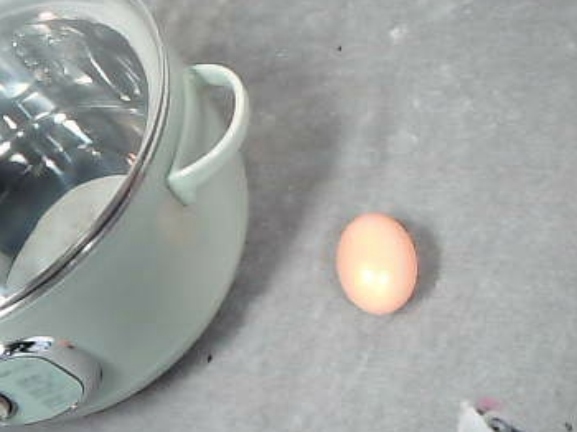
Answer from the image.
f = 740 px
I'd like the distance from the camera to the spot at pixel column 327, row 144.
The camera is 49.2 centimeters from the spot at pixel column 327, row 144.

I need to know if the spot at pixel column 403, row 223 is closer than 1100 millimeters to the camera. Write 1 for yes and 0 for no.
1

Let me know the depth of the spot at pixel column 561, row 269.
Estimated at 40.1 centimeters.

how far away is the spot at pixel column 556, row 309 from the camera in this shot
Estimated at 39.0 centimeters.

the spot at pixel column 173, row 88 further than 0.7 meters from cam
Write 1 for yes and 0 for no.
0

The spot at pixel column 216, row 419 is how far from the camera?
The camera is 41.2 centimeters from the spot at pixel column 216, row 419.

